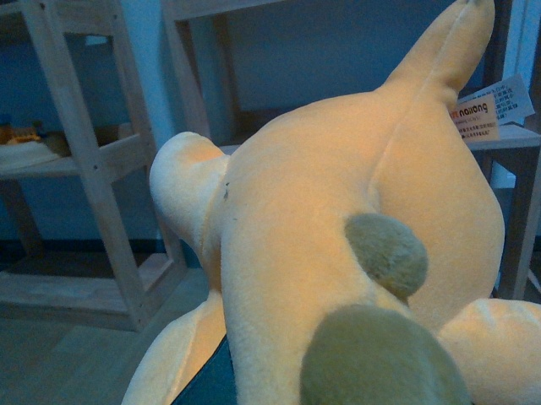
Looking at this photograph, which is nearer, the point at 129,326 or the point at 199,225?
the point at 199,225

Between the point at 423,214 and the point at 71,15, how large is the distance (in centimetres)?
88.4

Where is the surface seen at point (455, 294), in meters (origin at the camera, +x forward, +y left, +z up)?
(0.118, -0.065, -0.031)

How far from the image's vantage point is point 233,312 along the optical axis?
72 millimetres

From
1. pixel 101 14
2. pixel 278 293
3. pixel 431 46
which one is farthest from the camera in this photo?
pixel 101 14

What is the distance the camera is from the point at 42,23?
2.168 feet

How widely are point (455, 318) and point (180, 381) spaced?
0.311 ft

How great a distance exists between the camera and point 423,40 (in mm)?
158

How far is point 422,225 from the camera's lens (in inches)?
4.51

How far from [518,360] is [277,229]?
0.10 m

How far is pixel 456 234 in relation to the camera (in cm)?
11.8

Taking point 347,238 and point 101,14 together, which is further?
point 101,14

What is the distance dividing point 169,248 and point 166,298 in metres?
0.15

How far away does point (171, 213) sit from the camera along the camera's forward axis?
0.15 meters

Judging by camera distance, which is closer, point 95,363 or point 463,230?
point 463,230

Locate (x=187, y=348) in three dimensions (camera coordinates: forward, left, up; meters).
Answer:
(0.109, 0.027, -0.046)

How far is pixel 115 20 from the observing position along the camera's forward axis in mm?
824

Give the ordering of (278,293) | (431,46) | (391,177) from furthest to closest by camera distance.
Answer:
(431,46) → (391,177) → (278,293)

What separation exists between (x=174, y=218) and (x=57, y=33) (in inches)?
29.83

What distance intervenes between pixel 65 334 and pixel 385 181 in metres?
1.07

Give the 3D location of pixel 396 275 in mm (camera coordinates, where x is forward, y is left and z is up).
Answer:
(69, -26, -14)

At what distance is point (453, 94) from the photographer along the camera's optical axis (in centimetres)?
15.5

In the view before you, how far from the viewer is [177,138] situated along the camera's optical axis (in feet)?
0.58
